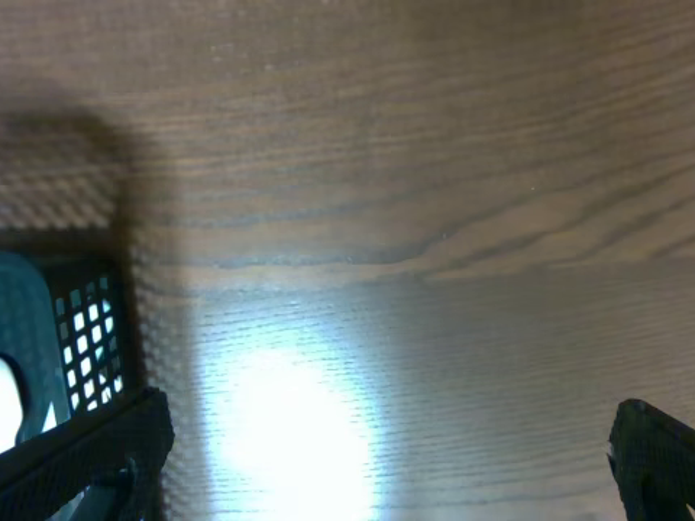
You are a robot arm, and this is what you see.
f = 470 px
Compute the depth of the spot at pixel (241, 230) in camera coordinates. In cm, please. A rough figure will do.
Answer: 29 cm
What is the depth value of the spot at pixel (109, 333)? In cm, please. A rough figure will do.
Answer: 28 cm
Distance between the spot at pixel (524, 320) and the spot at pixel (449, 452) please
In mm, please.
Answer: 104 mm
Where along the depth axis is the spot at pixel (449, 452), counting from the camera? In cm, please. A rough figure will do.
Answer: 31 cm
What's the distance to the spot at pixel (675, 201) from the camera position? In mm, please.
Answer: 271 mm
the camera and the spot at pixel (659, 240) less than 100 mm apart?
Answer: No
